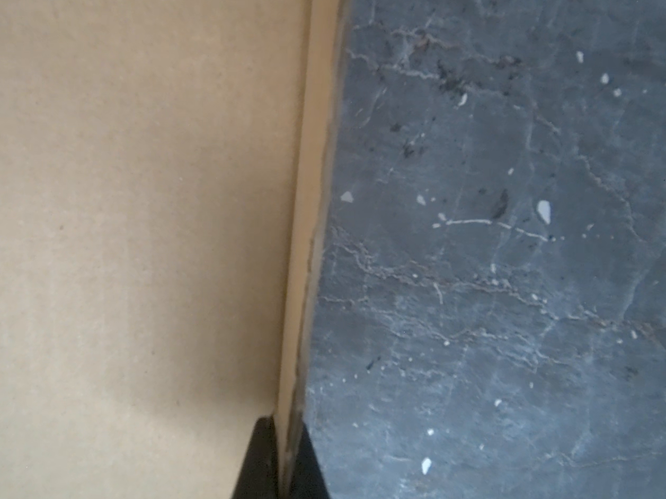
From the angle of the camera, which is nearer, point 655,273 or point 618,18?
point 618,18

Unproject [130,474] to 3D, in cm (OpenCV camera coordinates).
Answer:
(-6.8, 7.0, 11.3)

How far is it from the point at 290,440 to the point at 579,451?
0.16m

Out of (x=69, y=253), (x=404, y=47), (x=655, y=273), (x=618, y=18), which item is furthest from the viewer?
(x=655, y=273)

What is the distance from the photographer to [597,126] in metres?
0.14

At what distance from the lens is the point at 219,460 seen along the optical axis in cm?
12.5

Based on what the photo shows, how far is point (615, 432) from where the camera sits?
187 mm

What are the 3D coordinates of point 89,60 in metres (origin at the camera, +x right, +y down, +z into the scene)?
(-0.062, -0.045, 0.081)

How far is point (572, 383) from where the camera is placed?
0.17 meters

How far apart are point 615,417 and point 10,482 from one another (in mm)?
241

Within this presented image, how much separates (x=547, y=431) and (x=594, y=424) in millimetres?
25

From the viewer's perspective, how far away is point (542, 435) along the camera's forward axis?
0.568 feet

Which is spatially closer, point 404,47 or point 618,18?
point 404,47

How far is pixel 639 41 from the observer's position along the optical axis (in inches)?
5.44

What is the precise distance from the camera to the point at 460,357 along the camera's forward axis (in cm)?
14.9

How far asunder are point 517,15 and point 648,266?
11.3cm

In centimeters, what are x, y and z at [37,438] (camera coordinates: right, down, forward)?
(-9.0, 5.4, 9.9)

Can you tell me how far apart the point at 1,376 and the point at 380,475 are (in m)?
0.14

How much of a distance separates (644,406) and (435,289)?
128mm

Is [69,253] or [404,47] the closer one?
[69,253]

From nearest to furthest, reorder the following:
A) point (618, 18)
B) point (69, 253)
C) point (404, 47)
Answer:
point (69, 253)
point (404, 47)
point (618, 18)

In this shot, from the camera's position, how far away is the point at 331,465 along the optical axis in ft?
0.47

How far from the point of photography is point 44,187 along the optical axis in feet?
0.27
